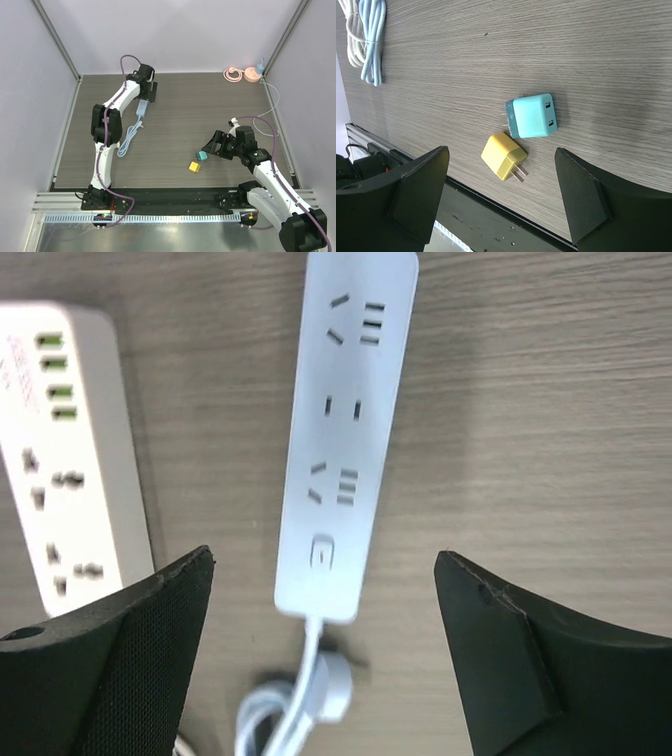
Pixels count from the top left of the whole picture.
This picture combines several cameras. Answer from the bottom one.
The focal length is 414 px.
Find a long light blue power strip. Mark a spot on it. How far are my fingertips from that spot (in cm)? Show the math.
Where the fingertips would meet: pixel (327, 556), depth: about 14.9 cm
Long light blue power strip: pixel (346, 430), depth: about 18.5 cm
Forward = object depth - fingertip depth = 18.5 - 14.9 = 3.6 cm
Right of the fingertips: about 0.8 cm
Down from the fingertips: about -5.2 cm
Total distance = sqrt(forward^2 + right^2 + down^2) = sqrt(3.6^2 + 0.8^2 + (-5.2)^2) = 6.4 cm
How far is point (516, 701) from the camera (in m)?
0.087
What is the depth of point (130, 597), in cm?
9.7
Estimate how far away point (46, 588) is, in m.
0.221
